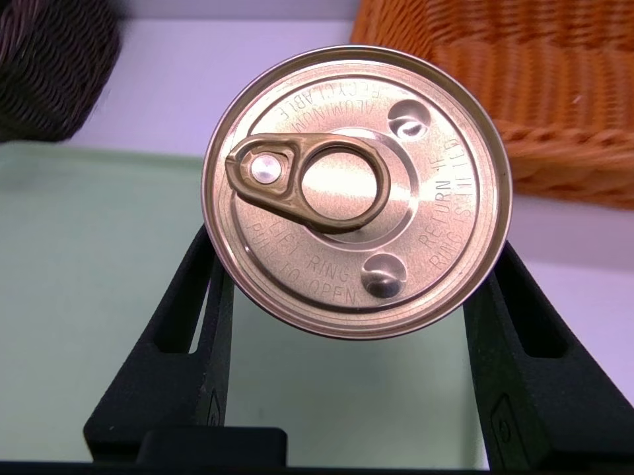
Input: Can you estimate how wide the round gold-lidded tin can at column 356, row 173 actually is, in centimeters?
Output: Approx. 7.2 cm
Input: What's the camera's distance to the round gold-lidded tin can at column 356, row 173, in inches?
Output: Approx. 3.9 in
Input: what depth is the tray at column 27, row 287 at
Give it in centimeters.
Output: Approx. 28.6 cm
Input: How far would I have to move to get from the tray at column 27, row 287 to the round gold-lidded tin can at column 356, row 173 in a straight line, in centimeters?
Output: Approx. 27.7 cm
